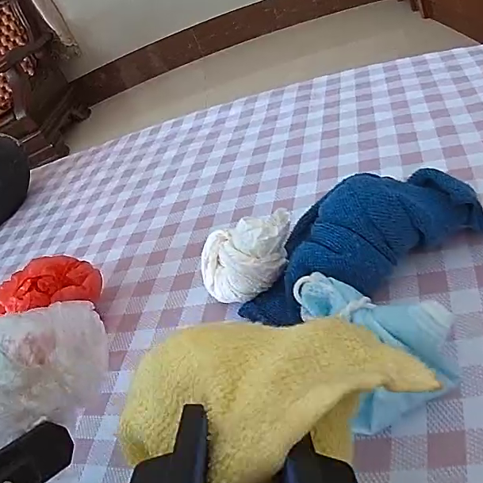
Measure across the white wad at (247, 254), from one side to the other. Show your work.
Physical span: about 3.9 cm
Edge pixels: (240, 219), (257, 294)
Apparent span = sqrt((257 - 240)^2 + (294 - 219)^2) = 77 px
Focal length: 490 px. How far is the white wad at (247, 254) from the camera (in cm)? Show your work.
Distance = focal length * physical span / apparent span = 490 * 3.9 / 77 = 24.8 cm
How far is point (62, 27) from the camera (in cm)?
225.6
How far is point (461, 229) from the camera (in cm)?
23.9
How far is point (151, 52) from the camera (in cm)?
242.4
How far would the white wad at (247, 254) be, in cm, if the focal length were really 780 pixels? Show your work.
Distance = focal length * physical span / apparent span = 780 * 3.9 / 77 = 39.5 cm
